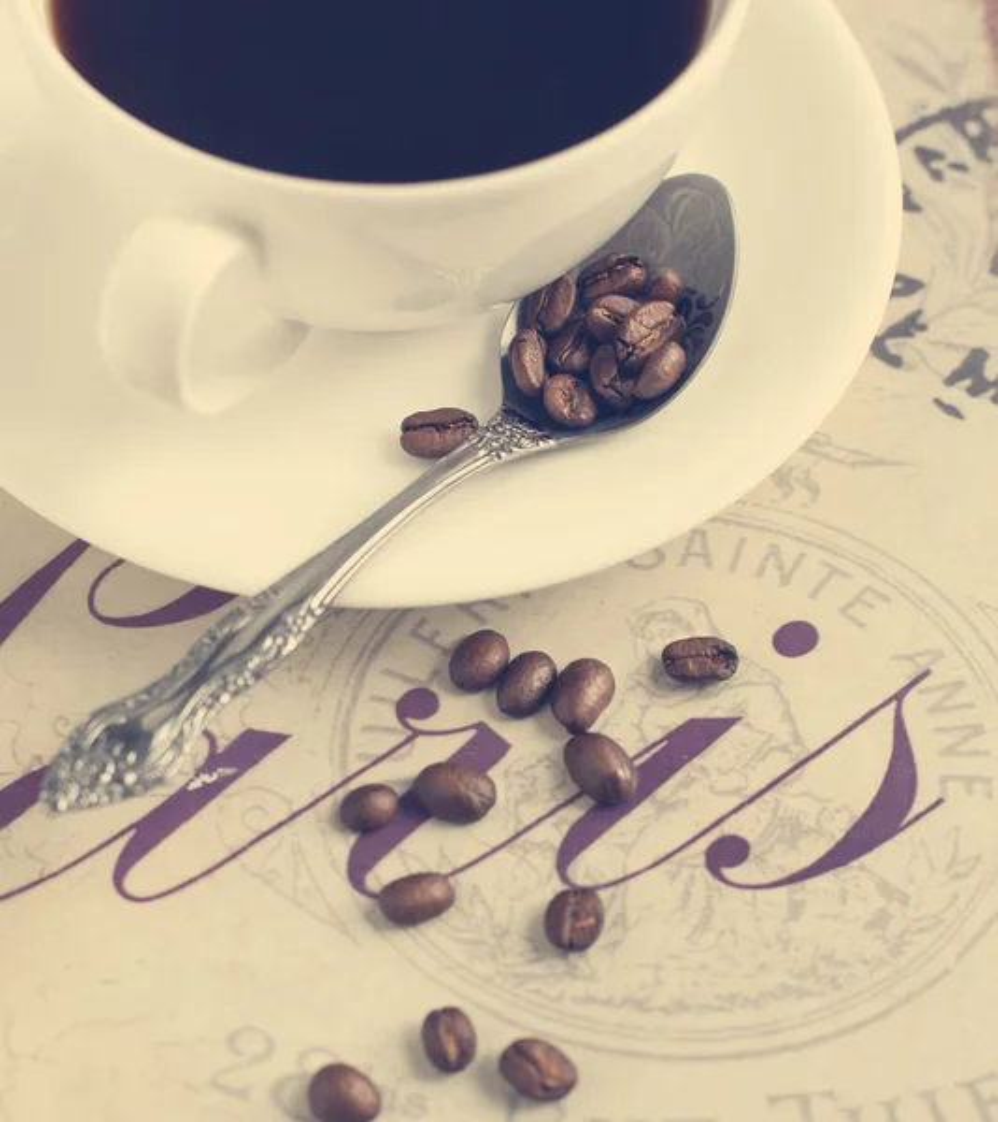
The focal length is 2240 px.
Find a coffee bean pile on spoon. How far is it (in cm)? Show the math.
Location: (600, 341)
Endpoints: (524, 395), (684, 285)
Size in the image = sqrt((684 - 524)^2 + (395 - 285)^2) = 194 px
Actual size ≈ 2.9 cm
Distance from the camera = focal length * actual size / size in the image = 2240 * 2.9 / 194 = 33.5 cm
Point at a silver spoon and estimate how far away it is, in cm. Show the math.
Location: (316, 586)
Endpoints: (58, 810), (731, 221)
Size in the image = sqrt((731 - 58)^2 + (810 - 221)^2) = 894 px
Actual size ≈ 12.1 cm
Distance from the camera = focal length * actual size / size in the image = 2240 * 12.1 / 894 = 30.3 cm
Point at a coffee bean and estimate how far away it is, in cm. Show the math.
Location: (455, 791)
Endpoints: (413, 784), (494, 801)
Size in the image = sqrt((494 - 413)^2 + (801 - 784)^2) = 83 px
Actual size ≈ 1.1 cm
Distance from the camera = focal length * actual size / size in the image = 2240 * 1.1 / 83 = 29.7 cm
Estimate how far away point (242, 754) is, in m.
0.322
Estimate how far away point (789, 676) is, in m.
0.327
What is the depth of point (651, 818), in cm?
31.6
